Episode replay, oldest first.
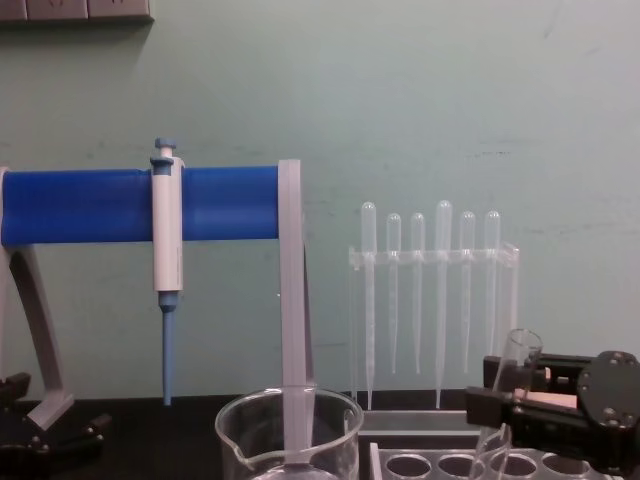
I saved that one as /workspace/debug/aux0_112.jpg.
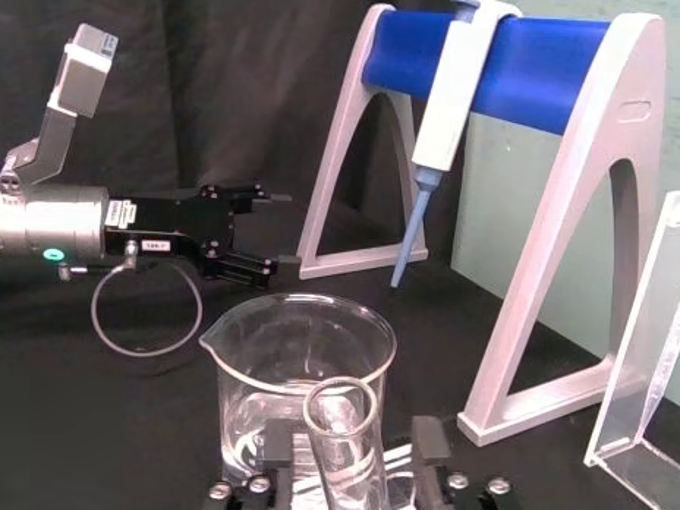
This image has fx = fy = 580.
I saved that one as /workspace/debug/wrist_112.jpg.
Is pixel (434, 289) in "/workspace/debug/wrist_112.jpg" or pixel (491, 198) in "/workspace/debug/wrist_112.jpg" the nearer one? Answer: pixel (434, 289) in "/workspace/debug/wrist_112.jpg"
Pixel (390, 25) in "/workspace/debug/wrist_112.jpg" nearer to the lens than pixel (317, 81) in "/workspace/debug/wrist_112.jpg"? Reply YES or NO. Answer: YES
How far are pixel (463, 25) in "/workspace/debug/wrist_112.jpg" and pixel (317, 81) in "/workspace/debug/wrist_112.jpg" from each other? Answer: 530mm
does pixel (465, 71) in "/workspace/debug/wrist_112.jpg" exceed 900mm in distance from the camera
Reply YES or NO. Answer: NO
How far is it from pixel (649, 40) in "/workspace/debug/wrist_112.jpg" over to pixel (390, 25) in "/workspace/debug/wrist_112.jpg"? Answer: 259mm
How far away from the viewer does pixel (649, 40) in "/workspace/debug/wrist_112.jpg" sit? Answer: 326mm
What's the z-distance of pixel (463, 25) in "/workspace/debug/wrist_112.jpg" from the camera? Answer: 402mm
